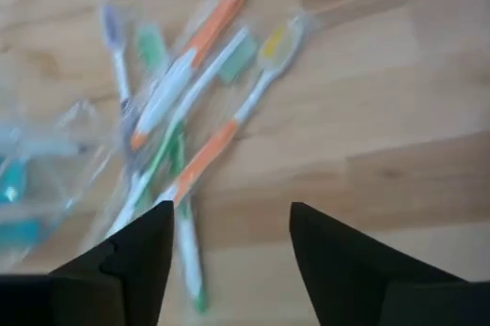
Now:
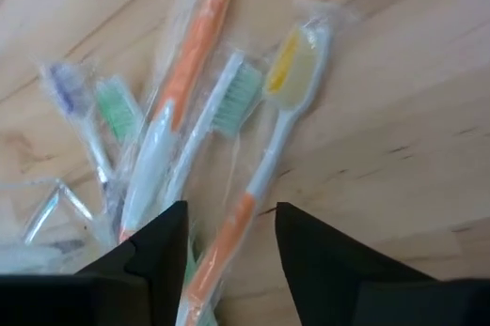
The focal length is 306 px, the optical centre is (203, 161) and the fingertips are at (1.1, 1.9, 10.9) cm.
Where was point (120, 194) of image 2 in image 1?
[138, 109]
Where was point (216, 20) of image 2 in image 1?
[236, 4]
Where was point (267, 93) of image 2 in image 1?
[259, 57]
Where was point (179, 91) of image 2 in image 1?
[202, 43]
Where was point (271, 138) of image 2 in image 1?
[255, 87]
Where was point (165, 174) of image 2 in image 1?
[180, 96]
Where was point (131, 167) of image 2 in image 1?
[152, 90]
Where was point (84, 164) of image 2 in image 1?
[107, 87]
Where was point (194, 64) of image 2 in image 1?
[216, 27]
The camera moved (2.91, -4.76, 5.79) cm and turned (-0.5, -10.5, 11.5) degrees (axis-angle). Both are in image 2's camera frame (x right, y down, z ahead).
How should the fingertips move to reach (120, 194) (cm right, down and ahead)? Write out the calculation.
Match in image 1: (138, 109)
Lens distortion: small
With the camera's turn undone = (138, 109) rotated by (0.5, 10.5, -11.5) degrees = (186, 116)
Shift in y = 116 - 194 = -78 px
Pixels from centre = 116 - 161 = -45 px
Depth = (focal length * move down - pixels from centre * move ahead) / shift = (306 * (-4.76) - (-45) * 5.79) / (-78) = (-1456.56 - (-260.55)) / (-78) = -1196.01 / (-78) = 15.3 cm
Right of the camera = (x - centre x) * depth / focal length = (120 - 203) * 15.3 / 306 = -4.2 cm
Down from the camera = (y - centre y) * depth / focal length = (194 - 161) * 15.3 / 306 = 1.7 cm
From the fingertips = (right, down, depth) - fingertips = (-4.2, 1.7, 15.3) - (1.1, 1.9, 10.9) = (-5.3, -0.2, 4.4) cm
Would closing now pinch that exact spot? no
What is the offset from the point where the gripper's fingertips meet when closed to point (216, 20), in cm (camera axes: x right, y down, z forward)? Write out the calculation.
Match in image 1: (236, 4)
Lens distortion: small
With the camera's turn undone = (236, 4) rotated by (0.5, 10.5, -11.5) degrees = (260, -13)
Shift in x = 260 - 216 = 44 px
Pixels from centre = 260 - 203 = 57 px
Depth = (focal length * move right - pixels from centre * move ahead) / shift = (306 * 2.91 - 57 * 5.79) / 44 = (890.46 - 330.03) / 44 = 560.43 / 44 = 12.7 cm
Right of the camera = (x - centre x) * depth / focal length = (216 - 203) * 12.7 / 306 = 0.5 cm
Down from the camera = (y - centre y) * depth / focal length = (20 - 161) * 12.7 / 306 = -5.9 cm
From the fingertips = (right, down, depth) - fingertips = (0.5, -5.9, 12.7) - (1.1, 1.9, 10.9) = (-0.6, -7.8, 1.8) cm
Would closing now pinch that exact spot? no
